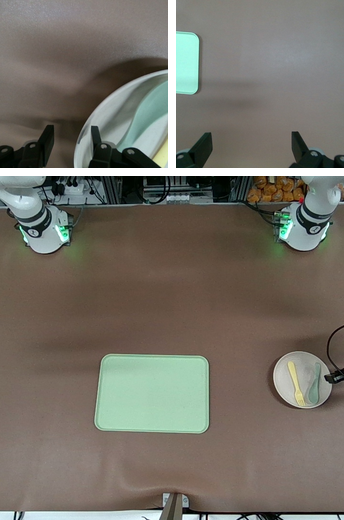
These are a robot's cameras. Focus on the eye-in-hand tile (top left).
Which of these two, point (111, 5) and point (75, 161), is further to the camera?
point (75, 161)

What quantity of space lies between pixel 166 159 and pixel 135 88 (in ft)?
0.370

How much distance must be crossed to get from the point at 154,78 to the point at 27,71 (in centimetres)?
12.9

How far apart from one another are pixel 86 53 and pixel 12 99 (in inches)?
3.55

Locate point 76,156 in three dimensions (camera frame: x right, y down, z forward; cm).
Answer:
(-0.8, 7.4, 15.5)

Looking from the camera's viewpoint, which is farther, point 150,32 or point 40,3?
point 150,32

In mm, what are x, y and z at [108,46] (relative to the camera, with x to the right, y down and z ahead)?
(24, -37, 149)

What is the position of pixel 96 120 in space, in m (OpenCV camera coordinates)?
(0.013, 0.039, 0.164)

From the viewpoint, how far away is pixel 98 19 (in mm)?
139

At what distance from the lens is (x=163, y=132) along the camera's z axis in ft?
0.622

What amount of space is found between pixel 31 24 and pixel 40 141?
0.335 feet

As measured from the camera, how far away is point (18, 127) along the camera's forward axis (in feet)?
0.545

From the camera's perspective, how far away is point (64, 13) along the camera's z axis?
0.134 metres

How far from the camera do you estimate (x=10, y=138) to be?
17.0 cm

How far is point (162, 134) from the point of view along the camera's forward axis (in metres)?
0.191

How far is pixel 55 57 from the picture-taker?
146mm

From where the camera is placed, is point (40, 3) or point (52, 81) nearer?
point (40, 3)

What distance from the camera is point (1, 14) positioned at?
12.8 cm

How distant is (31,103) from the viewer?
0.158m

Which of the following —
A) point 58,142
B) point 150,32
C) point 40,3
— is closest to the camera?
point 40,3

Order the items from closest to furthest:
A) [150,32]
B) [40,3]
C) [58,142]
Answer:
[40,3], [150,32], [58,142]

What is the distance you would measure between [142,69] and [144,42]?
29 mm

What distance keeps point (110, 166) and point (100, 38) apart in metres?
0.108
